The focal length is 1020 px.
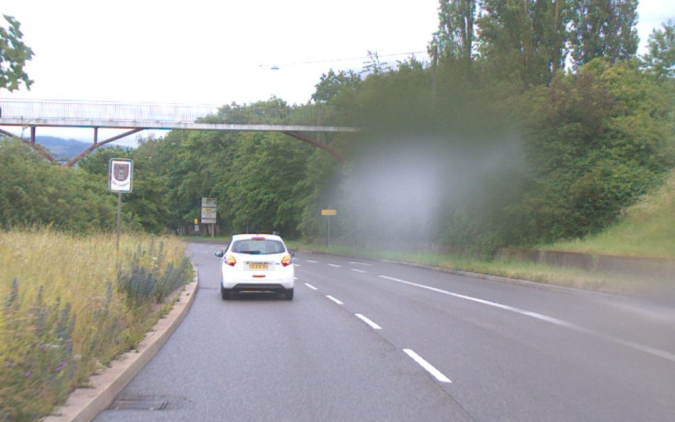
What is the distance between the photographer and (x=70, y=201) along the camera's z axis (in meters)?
37.6

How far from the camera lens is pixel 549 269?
1282 inches

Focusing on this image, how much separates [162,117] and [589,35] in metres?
28.5

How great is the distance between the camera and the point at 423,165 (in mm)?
56376

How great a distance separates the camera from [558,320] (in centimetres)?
1857

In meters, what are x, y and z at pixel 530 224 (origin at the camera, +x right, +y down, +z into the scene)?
(7.23, 0.50, 38.50)

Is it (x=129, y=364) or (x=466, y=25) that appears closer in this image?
(x=129, y=364)

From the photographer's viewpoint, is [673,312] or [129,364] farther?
[673,312]

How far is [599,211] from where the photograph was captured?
3723cm

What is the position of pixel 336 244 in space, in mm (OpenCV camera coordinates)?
(-42, 2295, 74007)

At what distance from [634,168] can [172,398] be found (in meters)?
31.4

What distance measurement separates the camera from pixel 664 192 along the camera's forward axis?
1430 inches

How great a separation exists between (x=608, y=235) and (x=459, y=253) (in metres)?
12.0

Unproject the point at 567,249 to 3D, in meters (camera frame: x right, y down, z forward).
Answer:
(7.80, 1.23, 34.80)

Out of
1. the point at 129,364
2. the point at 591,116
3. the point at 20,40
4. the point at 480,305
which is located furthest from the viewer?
the point at 591,116

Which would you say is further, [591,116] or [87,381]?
[591,116]

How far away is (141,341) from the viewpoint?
12.4 meters

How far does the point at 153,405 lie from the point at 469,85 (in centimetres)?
7022

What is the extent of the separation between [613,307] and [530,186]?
1791cm

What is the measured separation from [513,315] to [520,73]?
4837 centimetres

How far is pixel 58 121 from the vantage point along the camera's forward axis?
65650 mm

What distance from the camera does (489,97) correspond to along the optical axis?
64.9 metres

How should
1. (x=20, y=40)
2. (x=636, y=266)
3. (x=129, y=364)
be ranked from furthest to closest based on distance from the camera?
(x=636, y=266) > (x=20, y=40) > (x=129, y=364)
